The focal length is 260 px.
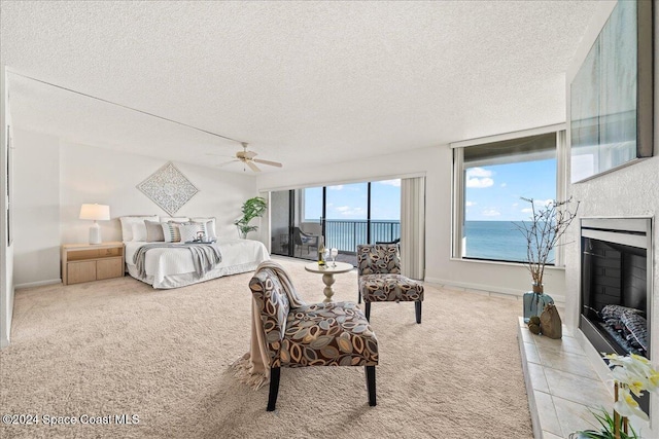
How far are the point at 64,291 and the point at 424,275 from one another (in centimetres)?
542

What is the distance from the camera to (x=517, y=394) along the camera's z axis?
63.3 inches

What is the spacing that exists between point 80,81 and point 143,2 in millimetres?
1458

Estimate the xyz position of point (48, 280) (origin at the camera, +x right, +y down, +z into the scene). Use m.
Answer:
(-4.30, 0.93, 3.99)

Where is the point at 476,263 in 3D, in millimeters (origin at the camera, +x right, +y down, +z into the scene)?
(2209, 666, 3914)

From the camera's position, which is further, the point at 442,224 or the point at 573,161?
the point at 442,224

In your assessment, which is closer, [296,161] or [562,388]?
[562,388]

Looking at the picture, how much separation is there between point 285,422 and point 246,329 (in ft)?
4.19

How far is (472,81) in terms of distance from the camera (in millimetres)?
2311

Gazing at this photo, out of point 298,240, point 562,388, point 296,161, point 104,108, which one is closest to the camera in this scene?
point 562,388

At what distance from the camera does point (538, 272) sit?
7.18 feet

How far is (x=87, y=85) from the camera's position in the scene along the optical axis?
8.00ft

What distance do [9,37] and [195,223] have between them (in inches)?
151

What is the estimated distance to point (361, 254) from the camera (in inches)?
130

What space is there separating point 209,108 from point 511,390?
366 centimetres

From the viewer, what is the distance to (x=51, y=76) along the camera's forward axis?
2281mm

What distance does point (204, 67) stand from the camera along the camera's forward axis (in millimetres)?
2141

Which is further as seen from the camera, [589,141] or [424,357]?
[424,357]

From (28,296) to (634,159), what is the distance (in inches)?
231

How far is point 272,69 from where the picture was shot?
2160 millimetres

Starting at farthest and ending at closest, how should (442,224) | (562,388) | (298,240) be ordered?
(298,240) > (442,224) > (562,388)

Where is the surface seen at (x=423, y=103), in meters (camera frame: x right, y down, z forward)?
(1.00, -1.23, 2.76)

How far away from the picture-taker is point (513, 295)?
143 inches
